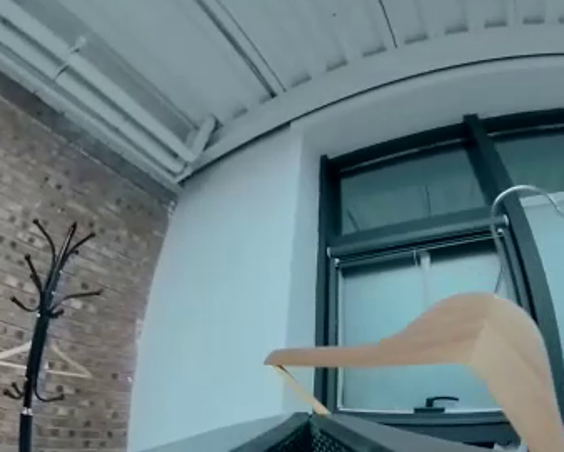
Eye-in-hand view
Roughly how far is the spot at pixel column 284, row 339 from the spot at pixel column 287, row 160 in the actual scene, in m? Round it. Answer in a sentence.
Answer:
The distance from the spot at pixel column 284, row 339 to the spot at pixel column 287, row 160 is 0.9 m.
If I drew a straight line from the spot at pixel column 448, row 127 to the spot at pixel column 426, row 244, how long would it be, in m? Round it. Answer in a sentence.
Answer:
The distance separating the spot at pixel column 448, row 127 and the spot at pixel column 426, row 244 is roughly 0.8 m.
Nearer to camera: the spot at pixel column 354, row 137, or the spot at pixel column 426, row 244? Answer in a sentence.
Answer:
Of the spot at pixel column 354, row 137 and the spot at pixel column 426, row 244, the shallower in depth is the spot at pixel column 426, row 244.
What's the distance from my viewpoint to the spot at pixel column 110, row 147, in m? Round it. Answer in a sentence.
Answer:
From the look of it, the spot at pixel column 110, row 147 is 1.6 m from the camera.
Could you estimate how far the spot at pixel column 448, row 127 is from the camera, in m? Round it. Answer in a sentence.
Answer:
From the look of it, the spot at pixel column 448, row 127 is 1.3 m from the camera.
does the spot at pixel column 284, row 339 sit further than 0.3 m away from the lens
Answer:
yep
